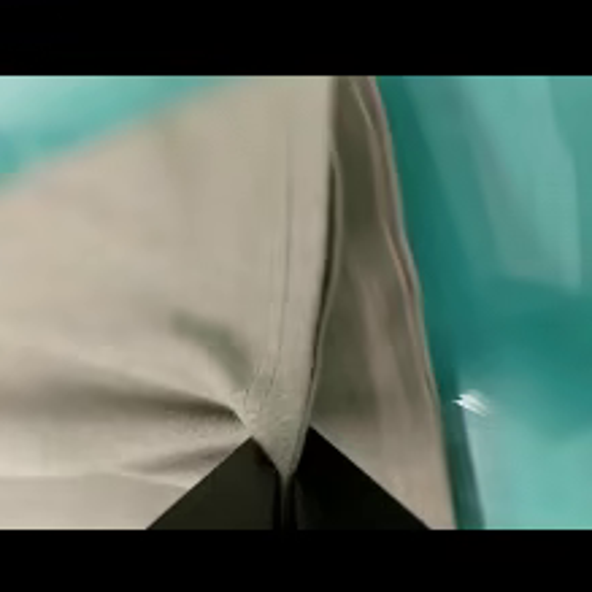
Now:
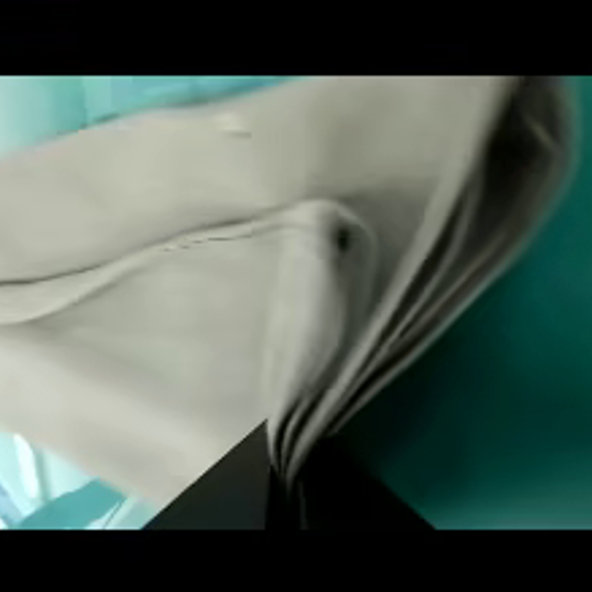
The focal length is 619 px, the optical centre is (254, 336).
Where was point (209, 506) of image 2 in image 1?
on the gripper
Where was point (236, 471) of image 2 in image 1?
on the gripper
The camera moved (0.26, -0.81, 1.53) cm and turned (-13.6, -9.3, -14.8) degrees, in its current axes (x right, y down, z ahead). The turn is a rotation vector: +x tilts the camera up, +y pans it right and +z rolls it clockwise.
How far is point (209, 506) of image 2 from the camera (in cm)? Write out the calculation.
Match in image 1: it moves with the camera, so can't triangulate
Depth by eye ≈ 11.3 cm
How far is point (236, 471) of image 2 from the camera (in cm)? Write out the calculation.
Match in image 1: it moves with the camera, so can't triangulate
Depth by eye ≈ 12.8 cm
